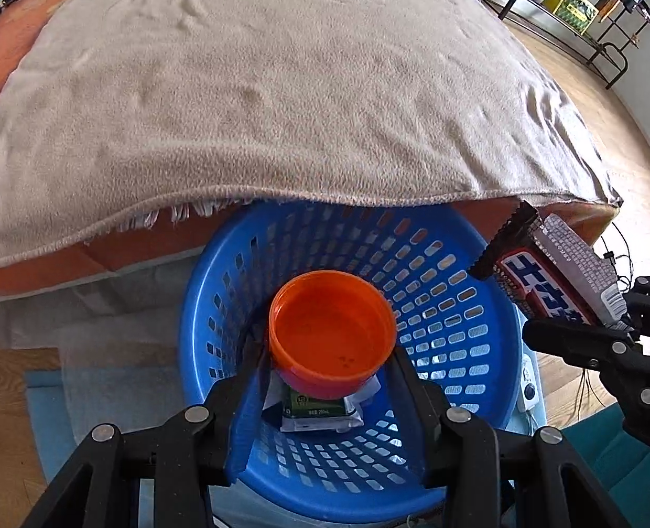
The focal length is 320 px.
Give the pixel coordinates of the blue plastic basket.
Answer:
(476, 369)

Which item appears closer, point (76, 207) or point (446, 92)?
point (76, 207)

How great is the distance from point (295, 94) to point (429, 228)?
0.154 m

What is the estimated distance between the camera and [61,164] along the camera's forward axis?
0.420ft

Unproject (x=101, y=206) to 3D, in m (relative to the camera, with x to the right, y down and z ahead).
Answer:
(-0.111, -0.029, 0.131)

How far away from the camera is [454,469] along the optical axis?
6.1cm

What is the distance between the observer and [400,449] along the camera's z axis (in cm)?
24.8

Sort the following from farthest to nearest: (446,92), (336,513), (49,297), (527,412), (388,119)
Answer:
(527,412) > (49,297) > (446,92) > (388,119) > (336,513)

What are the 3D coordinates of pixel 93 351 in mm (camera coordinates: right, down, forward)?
(-319, 118, 349)

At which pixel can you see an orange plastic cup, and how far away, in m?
(333, 334), 0.123 m

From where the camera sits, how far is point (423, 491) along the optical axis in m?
0.166

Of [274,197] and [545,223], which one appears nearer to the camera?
[545,223]

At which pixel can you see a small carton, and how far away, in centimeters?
[318,409], 33.0 centimeters

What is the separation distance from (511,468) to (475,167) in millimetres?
186

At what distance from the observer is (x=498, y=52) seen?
0.301 metres

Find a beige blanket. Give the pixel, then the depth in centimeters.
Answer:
[271, 87], 17.5 centimeters

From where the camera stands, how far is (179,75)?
0.536 ft

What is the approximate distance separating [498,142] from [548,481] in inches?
9.26

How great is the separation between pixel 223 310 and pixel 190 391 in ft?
0.304

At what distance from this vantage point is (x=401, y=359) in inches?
4.03

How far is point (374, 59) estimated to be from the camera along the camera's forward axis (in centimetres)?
20.8
